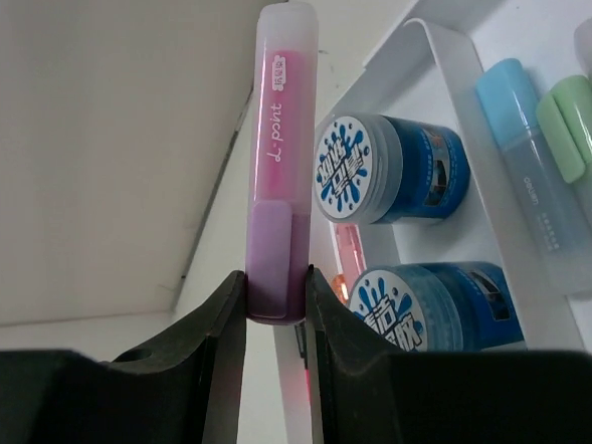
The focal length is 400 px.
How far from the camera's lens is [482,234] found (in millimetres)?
226

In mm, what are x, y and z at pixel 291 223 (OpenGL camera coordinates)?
(-1, -1, -142)

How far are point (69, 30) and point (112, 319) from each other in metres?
0.71

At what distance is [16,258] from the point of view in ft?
2.36

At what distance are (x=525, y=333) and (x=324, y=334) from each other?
122mm

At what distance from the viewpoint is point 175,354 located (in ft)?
0.23

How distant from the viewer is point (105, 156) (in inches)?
23.92

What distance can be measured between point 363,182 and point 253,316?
101 mm

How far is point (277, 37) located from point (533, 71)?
13.9 centimetres

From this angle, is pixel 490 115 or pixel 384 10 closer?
pixel 490 115

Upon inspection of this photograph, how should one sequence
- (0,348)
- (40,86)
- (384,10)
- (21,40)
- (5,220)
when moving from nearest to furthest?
1. (384,10)
2. (21,40)
3. (40,86)
4. (5,220)
5. (0,348)

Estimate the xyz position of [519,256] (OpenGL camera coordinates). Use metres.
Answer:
(0.102, -0.016, -0.180)

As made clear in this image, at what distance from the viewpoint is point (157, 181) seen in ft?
2.23

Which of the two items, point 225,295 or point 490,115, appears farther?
point 490,115

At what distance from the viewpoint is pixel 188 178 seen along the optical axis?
69.4cm

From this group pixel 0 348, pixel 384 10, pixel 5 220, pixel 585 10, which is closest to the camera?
pixel 585 10

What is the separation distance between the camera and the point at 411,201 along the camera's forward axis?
218mm

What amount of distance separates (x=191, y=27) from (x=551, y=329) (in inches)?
19.43

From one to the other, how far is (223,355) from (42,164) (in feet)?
2.06

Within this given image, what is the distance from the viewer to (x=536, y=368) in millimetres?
32

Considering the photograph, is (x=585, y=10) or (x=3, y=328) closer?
(x=585, y=10)

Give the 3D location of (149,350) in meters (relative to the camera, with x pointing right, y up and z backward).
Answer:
(-0.028, -0.025, -0.075)

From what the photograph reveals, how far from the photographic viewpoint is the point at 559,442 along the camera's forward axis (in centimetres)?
2.9
